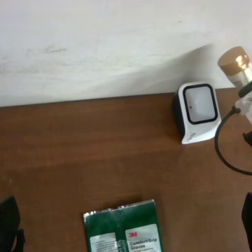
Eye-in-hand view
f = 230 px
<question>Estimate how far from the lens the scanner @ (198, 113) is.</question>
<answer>49.2 cm</answer>
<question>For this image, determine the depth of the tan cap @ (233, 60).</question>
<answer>38.3 cm</answer>
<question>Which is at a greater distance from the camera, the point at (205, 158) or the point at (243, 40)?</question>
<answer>the point at (205, 158)</answer>
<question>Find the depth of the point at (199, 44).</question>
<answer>43.1 cm</answer>
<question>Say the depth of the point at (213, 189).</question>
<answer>49.8 cm</answer>
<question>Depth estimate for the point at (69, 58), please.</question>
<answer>41.7 cm</answer>
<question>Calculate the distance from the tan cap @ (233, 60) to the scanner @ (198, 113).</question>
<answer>14.0 cm</answer>
